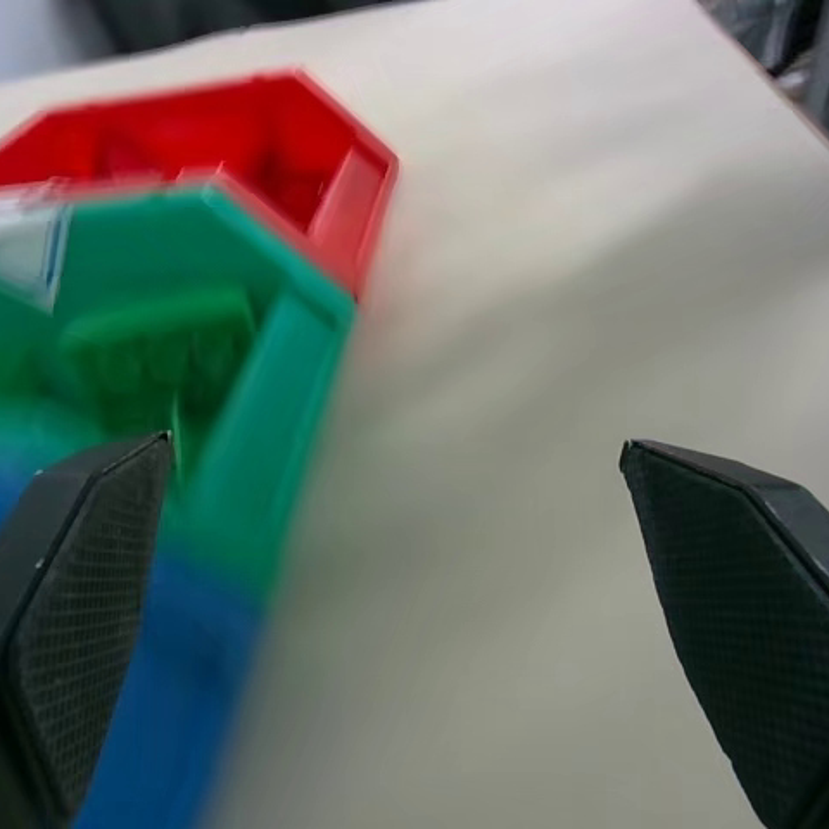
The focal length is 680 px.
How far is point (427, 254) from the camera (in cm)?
31.8
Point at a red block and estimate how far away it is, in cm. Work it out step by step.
Position in the image: (272, 137)
Edge pixels: (35, 117), (388, 198)
Size in pixels = √((388 − 35)² + (198 − 117)²) = 362 px
Physical size ≈ 18.4 cm
Depth = focal length × physical size / size in pixels = 680 × 18.4 / 362 = 34.6 cm
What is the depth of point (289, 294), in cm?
23.2
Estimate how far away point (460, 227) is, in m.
0.332
